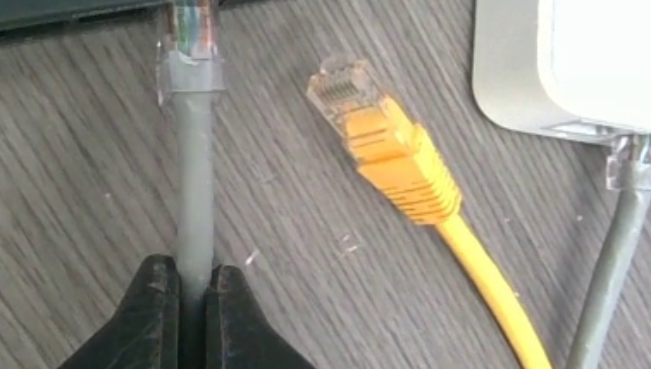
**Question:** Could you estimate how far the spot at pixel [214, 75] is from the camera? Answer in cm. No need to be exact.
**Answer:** 13 cm

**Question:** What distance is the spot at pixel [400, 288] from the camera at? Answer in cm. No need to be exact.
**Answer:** 17 cm

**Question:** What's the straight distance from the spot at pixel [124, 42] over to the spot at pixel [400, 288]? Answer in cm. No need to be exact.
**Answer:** 8 cm

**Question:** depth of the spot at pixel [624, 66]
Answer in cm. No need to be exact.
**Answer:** 17 cm

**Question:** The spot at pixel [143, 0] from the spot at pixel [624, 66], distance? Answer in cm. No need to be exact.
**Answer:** 10 cm

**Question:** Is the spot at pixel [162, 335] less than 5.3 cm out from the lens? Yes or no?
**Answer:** no

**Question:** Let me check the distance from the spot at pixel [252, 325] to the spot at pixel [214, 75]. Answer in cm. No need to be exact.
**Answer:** 5 cm

